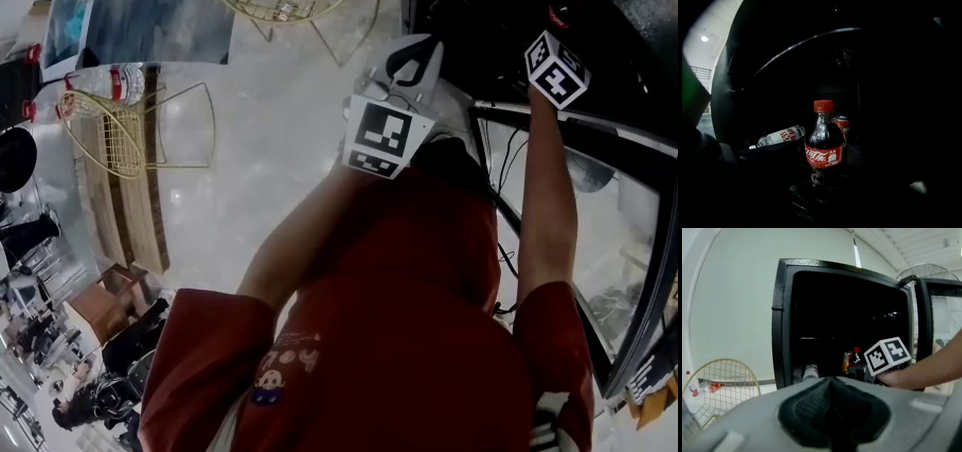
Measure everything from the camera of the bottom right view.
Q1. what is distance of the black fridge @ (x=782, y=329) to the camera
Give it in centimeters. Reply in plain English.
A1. Measured from the camera, the black fridge @ (x=782, y=329) is 15.9 cm away.

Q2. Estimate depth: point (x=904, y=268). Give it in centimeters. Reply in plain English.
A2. From the viewpoint of this photo, point (x=904, y=268) is 150.3 cm away.

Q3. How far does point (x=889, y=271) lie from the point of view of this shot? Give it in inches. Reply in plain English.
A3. In camera coordinates, point (x=889, y=271) has a depth of 55.1 in.

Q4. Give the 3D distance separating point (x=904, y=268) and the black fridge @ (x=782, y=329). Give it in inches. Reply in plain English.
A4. The direct distance between point (x=904, y=268) and the black fridge @ (x=782, y=329) works out to 125.8 in.

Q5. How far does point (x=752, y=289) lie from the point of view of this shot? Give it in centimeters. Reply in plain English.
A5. Point (x=752, y=289) is at a depth of 56.9 cm.

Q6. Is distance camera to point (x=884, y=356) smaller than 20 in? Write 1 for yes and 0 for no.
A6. 1

